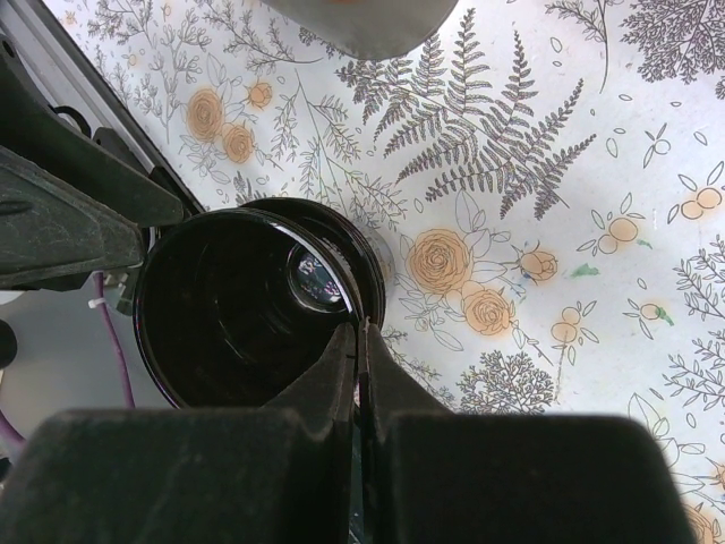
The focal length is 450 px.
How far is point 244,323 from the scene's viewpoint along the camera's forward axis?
0.665 ft

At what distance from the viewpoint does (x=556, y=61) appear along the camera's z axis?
225 millimetres

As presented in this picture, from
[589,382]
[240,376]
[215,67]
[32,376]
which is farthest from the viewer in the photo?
[32,376]

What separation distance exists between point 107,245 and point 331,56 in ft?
0.653

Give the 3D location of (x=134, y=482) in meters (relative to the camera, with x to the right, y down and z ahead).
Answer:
(-0.016, 0.014, 0.031)

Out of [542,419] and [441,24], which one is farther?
[441,24]

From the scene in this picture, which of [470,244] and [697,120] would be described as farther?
[470,244]

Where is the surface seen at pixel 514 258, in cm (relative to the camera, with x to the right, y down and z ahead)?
(8.5, -1.0, 24.8)

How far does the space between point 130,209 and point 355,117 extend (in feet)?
0.469

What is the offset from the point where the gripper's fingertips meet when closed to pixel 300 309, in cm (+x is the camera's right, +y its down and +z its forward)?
(-2.9, -0.3, 6.9)

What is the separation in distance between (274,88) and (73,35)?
241mm

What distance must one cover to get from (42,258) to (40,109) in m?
0.111

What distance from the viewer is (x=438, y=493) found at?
0.099 feet

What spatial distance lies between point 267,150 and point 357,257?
17.8 cm

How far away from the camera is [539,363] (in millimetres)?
249

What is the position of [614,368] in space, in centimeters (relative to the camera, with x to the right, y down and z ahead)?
(13.2, 4.8, 23.2)

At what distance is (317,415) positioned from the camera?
0.076 meters

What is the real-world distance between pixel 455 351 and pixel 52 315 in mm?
454

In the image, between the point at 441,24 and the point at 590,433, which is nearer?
the point at 590,433

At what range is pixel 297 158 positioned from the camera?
307mm

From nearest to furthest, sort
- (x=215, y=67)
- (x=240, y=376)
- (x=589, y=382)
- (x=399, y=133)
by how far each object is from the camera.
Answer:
(x=240, y=376) < (x=589, y=382) < (x=399, y=133) < (x=215, y=67)

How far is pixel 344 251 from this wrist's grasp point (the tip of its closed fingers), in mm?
38

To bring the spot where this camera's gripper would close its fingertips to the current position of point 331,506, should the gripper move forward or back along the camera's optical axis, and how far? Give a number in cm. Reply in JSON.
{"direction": "back", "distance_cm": 9.1}

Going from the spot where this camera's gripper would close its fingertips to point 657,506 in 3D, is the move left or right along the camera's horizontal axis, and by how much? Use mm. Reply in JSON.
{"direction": "right", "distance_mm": 21}

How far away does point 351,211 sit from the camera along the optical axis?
29.2cm

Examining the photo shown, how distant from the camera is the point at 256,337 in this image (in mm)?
204

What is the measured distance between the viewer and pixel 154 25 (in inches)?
13.91
